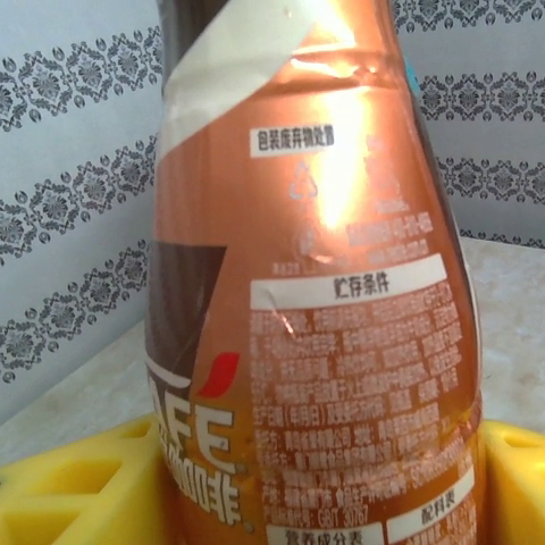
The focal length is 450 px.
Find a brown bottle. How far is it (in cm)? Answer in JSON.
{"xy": [315, 332], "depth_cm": 5.8}
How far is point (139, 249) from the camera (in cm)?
67.4
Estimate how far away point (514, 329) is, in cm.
54.1
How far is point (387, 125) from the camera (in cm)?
6.4
